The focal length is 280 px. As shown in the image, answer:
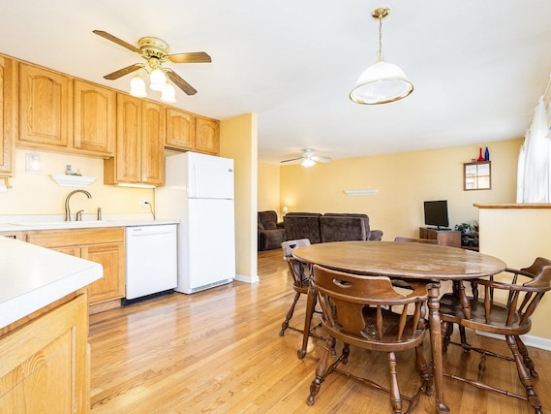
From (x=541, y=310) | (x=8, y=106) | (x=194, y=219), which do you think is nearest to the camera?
(x=541, y=310)

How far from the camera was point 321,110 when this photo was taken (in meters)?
3.85

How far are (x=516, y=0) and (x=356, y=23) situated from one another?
3.23ft

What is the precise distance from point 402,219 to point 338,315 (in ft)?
19.1

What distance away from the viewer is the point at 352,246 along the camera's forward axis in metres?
2.29

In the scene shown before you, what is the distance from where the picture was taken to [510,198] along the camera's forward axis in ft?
17.9

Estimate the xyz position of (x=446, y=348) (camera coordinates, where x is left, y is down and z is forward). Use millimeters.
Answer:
(-1242, 1025, 2047)

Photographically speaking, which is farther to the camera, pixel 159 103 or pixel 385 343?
pixel 159 103

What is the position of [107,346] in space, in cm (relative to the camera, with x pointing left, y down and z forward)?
(124, 103, 212)

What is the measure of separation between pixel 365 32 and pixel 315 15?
1.44ft

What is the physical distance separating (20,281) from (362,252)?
70.4 inches

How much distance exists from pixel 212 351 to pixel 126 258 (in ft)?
5.01

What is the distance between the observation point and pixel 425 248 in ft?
6.96

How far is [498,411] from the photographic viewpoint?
1436 mm

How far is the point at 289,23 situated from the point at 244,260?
290 centimetres

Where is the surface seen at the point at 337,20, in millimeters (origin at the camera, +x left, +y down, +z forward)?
(-436, -1306, 1997)

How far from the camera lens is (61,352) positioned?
0.71 meters

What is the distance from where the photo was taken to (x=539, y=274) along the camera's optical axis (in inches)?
55.2

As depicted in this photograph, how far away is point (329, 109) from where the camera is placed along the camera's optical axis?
3.81 m

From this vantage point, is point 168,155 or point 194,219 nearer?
point 194,219

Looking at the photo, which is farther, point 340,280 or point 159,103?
point 159,103

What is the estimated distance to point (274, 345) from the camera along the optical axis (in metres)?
2.15

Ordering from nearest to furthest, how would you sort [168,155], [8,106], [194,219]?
[8,106], [194,219], [168,155]
